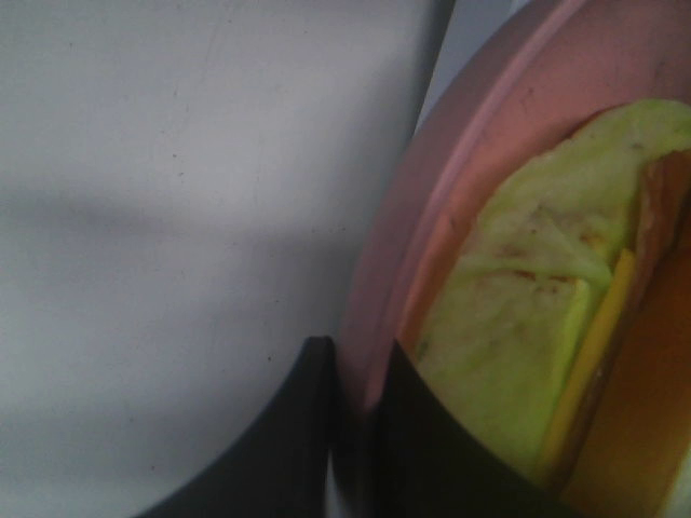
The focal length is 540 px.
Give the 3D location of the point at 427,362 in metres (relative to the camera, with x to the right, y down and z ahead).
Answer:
(0.020, 0.030, 0.130)

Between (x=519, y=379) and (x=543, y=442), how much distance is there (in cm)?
1.6

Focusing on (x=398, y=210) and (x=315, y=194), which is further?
(x=315, y=194)

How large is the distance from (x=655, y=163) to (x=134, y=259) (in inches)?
6.06

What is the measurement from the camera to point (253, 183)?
18.8cm

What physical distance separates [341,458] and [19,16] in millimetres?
140

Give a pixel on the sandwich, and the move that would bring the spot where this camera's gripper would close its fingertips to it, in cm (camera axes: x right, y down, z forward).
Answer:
(517,356), offset (4.2, -0.2, 1.3)

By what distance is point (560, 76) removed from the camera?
0.13m

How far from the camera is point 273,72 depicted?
18.2 centimetres

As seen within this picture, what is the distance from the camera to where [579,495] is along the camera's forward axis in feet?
0.42

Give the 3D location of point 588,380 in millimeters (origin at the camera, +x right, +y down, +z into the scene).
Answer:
(59, 34, 132)

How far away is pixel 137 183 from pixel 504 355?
120 millimetres

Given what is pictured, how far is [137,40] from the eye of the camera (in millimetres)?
160

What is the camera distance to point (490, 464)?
0.235ft

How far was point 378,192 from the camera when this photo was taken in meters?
0.21

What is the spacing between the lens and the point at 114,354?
0.589 feet

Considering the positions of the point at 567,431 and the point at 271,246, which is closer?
the point at 567,431

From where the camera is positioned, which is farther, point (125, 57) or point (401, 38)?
point (401, 38)
